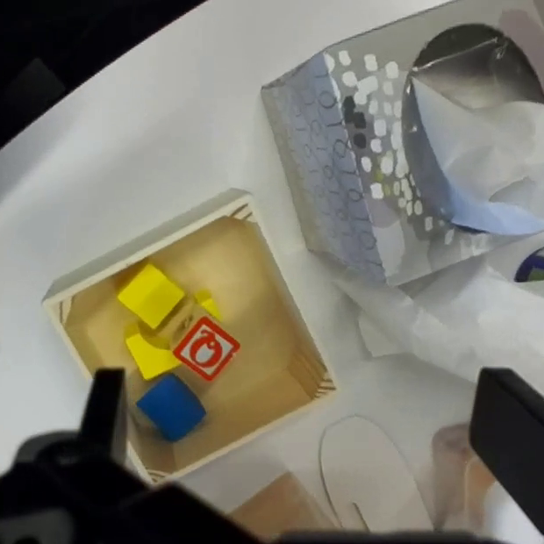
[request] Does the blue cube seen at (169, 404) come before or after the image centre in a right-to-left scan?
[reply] After
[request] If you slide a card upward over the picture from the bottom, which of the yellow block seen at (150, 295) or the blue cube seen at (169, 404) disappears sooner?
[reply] The blue cube
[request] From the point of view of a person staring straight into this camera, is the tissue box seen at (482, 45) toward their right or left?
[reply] Left
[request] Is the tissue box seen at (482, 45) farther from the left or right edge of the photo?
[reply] Left
